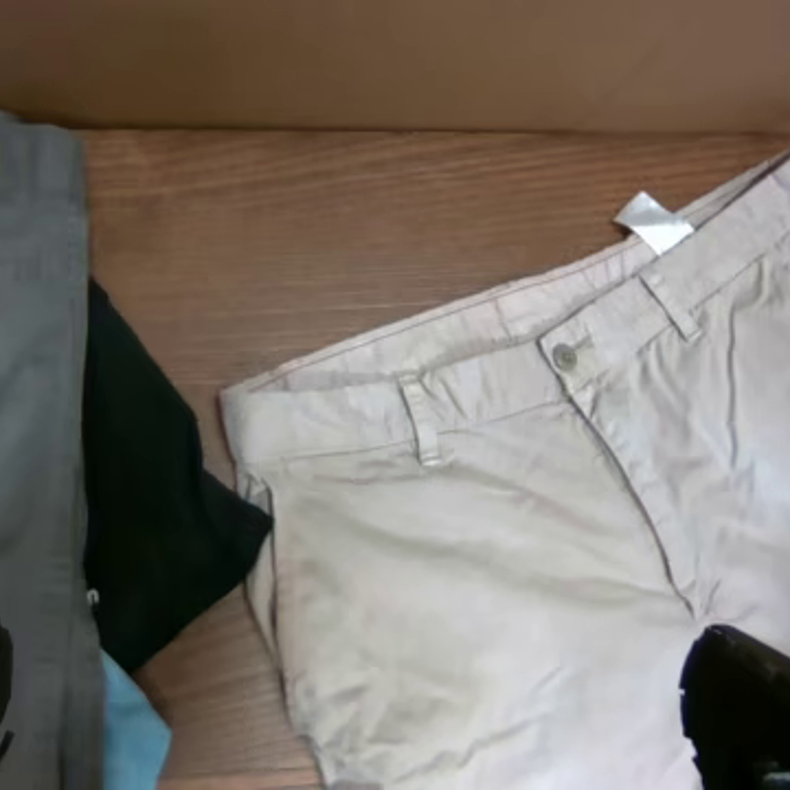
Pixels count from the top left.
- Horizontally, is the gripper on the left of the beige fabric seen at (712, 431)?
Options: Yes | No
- Yes
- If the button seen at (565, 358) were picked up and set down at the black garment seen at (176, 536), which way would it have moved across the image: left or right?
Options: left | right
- left
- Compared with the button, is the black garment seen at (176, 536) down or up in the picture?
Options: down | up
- down
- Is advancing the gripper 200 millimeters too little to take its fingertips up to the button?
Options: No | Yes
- Yes
